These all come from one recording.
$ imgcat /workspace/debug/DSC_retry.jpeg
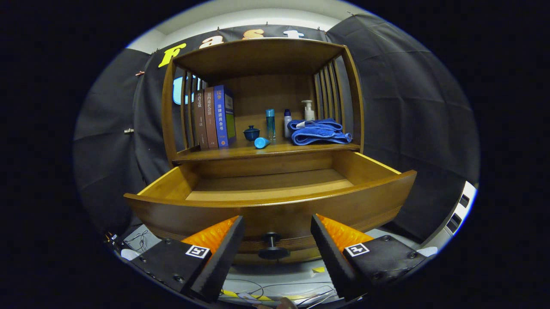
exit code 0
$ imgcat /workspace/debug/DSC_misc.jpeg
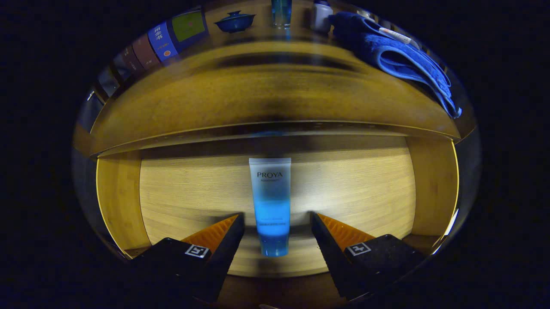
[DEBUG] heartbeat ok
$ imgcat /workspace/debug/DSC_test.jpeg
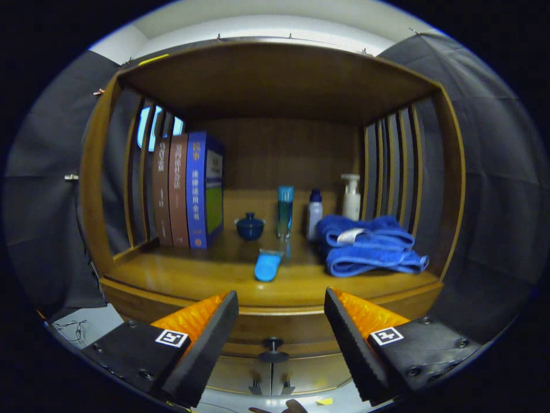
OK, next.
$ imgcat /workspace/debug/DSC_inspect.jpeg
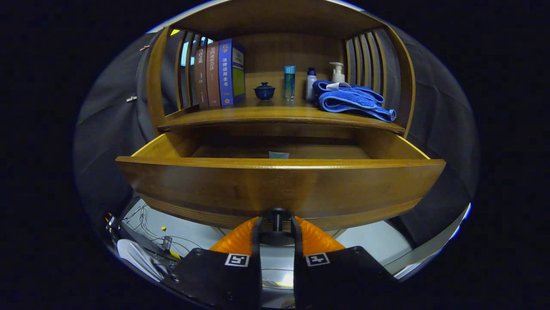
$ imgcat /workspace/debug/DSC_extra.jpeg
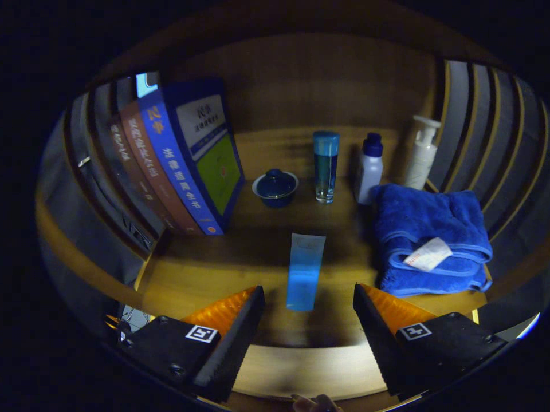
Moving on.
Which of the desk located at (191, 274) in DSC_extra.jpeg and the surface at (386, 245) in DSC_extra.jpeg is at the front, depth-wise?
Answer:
the surface at (386, 245) in DSC_extra.jpeg
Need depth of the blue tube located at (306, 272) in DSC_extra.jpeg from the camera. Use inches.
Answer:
8.6 inches
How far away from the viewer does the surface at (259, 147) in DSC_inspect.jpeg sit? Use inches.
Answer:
13.4 inches
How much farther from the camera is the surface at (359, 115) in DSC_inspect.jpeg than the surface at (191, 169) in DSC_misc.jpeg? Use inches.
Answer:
3.5 inches
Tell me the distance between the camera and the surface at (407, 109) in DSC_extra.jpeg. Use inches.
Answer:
9.5 inches
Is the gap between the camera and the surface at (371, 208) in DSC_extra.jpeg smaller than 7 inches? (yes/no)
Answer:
no
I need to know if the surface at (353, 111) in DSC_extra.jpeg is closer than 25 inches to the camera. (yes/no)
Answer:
yes
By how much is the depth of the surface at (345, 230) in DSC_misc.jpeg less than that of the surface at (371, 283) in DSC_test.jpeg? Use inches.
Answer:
5.0 inches
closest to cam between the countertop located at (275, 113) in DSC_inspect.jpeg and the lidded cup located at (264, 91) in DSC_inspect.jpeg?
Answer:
the countertop
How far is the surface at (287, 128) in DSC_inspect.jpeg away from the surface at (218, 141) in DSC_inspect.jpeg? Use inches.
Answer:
7.9 inches
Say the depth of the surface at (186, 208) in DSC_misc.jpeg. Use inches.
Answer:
6.2 inches
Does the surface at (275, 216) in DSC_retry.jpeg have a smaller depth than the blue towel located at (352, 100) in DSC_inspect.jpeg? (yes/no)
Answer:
yes
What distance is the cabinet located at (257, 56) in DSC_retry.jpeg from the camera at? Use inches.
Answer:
14.2 inches
